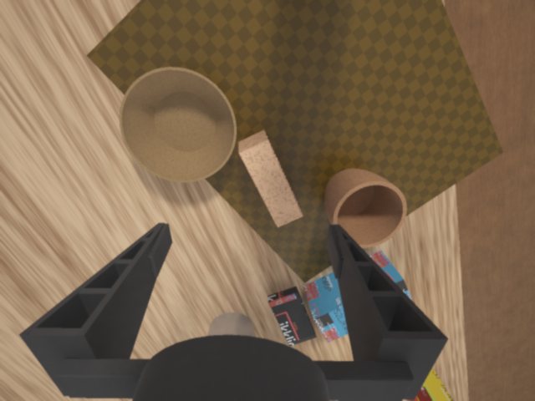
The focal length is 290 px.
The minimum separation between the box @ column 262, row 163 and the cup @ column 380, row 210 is 2.4 cm.
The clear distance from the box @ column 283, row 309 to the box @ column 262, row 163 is 11.2 cm.
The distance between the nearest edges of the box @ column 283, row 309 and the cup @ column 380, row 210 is 10.3 cm.
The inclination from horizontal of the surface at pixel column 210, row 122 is 1 degree.
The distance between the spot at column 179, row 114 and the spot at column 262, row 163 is 9.0 cm.
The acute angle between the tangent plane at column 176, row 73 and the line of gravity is 25 degrees.
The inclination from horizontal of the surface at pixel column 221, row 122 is 55 degrees.
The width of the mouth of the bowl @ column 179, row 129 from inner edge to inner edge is 8.9 cm.
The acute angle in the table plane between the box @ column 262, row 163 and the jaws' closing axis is 65 degrees.
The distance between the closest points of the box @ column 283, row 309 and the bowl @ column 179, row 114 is 18.1 cm.
